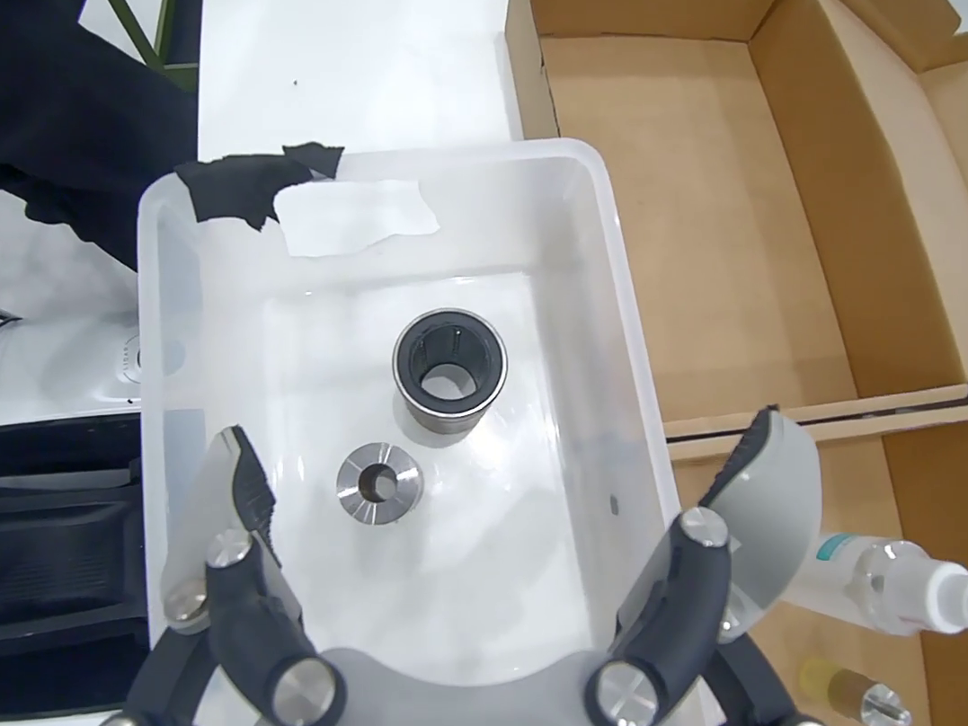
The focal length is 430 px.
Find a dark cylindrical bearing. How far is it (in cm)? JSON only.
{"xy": [453, 342], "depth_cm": 21.9}
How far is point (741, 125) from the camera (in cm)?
31.1
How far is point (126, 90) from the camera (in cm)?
33.3
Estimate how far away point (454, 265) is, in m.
0.267
